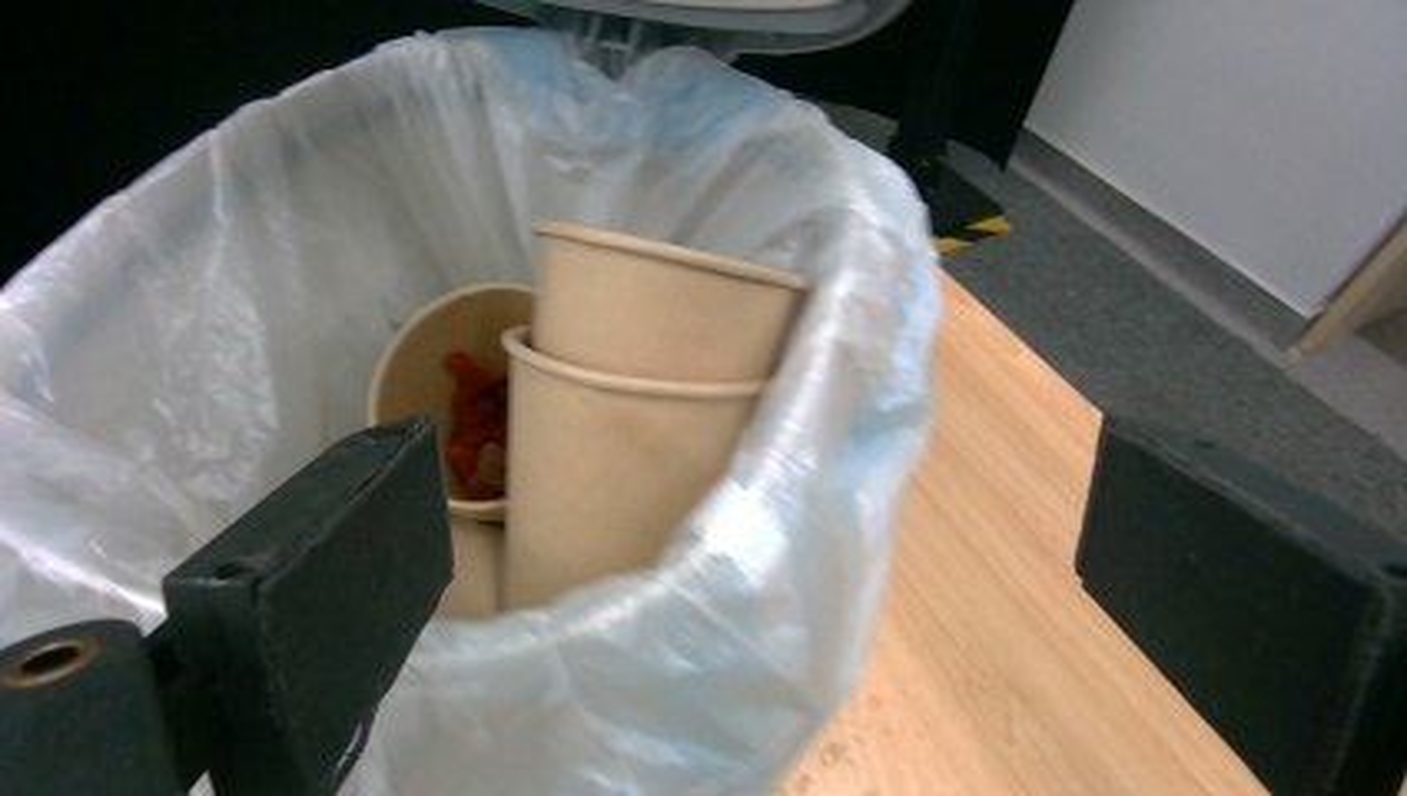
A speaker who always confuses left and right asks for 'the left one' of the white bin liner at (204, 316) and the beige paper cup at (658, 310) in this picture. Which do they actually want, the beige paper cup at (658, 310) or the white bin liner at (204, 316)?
The beige paper cup.
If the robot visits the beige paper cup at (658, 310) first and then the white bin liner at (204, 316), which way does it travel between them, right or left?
Left.
